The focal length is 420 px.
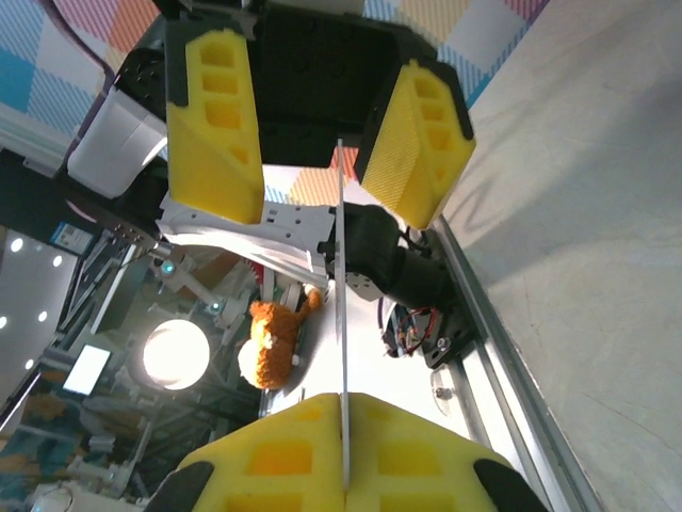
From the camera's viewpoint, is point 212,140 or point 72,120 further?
point 72,120

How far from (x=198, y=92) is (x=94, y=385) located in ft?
12.64

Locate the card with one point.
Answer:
(342, 299)

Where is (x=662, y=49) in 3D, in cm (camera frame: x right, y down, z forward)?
(27.8, -17.7, 35.5)

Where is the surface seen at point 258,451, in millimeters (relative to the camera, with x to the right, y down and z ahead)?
(-13, 32, 69)

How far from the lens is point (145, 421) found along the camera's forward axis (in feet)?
11.30

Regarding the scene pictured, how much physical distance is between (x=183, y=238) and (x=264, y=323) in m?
0.37

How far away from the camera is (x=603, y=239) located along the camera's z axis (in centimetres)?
32.6

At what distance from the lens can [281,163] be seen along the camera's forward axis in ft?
0.67

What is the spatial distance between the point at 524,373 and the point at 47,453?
398.1cm

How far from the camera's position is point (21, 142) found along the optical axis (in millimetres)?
691

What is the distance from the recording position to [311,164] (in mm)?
207

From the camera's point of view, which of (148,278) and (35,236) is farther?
(148,278)

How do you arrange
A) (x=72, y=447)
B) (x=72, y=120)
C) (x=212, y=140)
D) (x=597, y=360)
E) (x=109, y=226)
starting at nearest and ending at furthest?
(x=212, y=140) → (x=597, y=360) → (x=109, y=226) → (x=72, y=120) → (x=72, y=447)

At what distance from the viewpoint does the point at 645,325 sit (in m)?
0.27

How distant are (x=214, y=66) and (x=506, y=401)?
0.33 m

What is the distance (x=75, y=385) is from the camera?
3.28 metres

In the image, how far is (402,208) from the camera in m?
0.16
